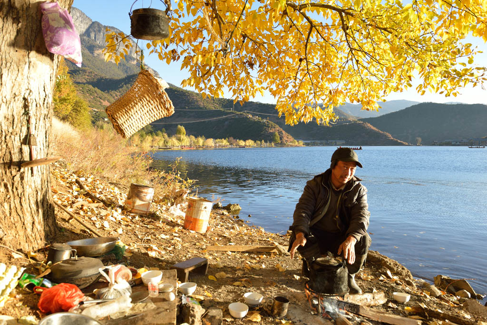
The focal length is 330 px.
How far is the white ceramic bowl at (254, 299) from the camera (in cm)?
363.9
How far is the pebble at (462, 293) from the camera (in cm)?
586.7
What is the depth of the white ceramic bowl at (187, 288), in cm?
356.1
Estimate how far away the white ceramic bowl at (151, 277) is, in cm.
318.9
